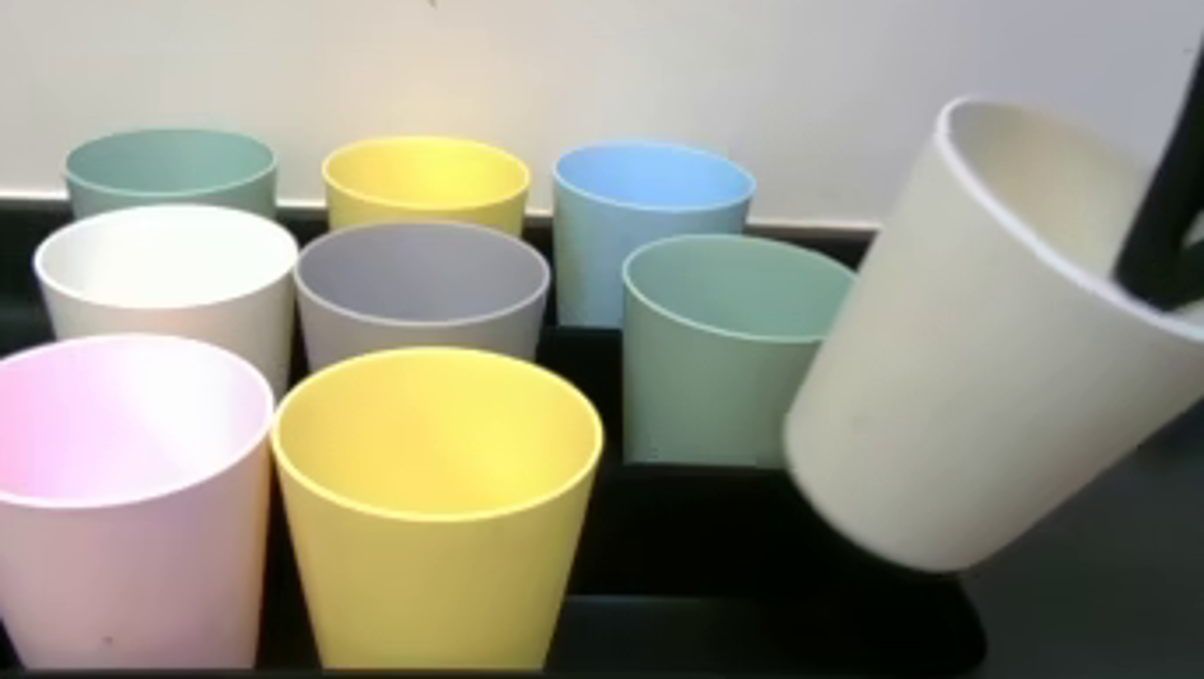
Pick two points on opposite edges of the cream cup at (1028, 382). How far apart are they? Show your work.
True size ≈ 6.2 cm
Edge pixels: (873, 250), (1119, 459)
Size in the image = sqrt((1119 - 873)^2 + (459 - 250)^2) = 323 px
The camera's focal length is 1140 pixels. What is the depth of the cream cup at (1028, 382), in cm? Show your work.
Depth = focal length * true size / size in the image = 1140 * 6.2 / 323 = 21.9 cm
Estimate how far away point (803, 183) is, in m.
0.479
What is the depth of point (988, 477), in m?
0.224
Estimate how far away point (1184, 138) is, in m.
0.217
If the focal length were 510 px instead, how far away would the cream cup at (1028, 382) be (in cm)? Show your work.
Depth = focal length * true size / size in the image = 510 * 6.2 / 323 = 9.8 cm
